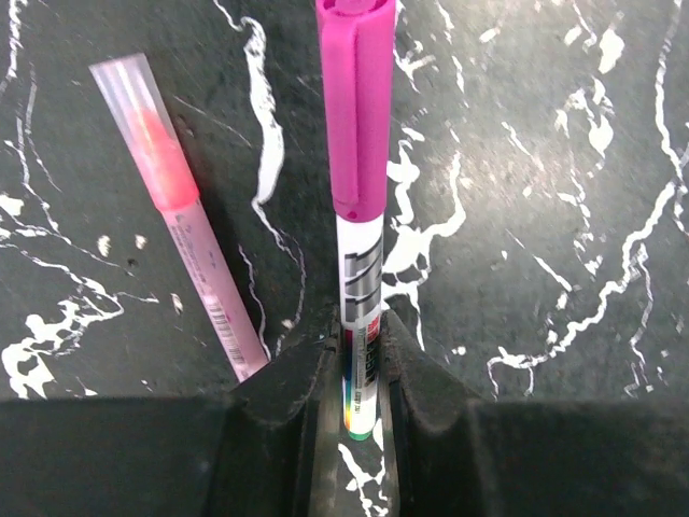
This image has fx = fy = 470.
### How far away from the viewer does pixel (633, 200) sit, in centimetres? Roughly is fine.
13 centimetres

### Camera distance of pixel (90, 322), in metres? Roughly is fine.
0.16 metres

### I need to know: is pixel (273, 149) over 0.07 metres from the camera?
yes

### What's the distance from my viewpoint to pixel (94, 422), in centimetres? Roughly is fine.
3 centimetres

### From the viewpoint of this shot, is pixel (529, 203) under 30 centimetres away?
yes

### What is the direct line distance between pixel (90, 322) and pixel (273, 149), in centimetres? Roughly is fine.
9 centimetres

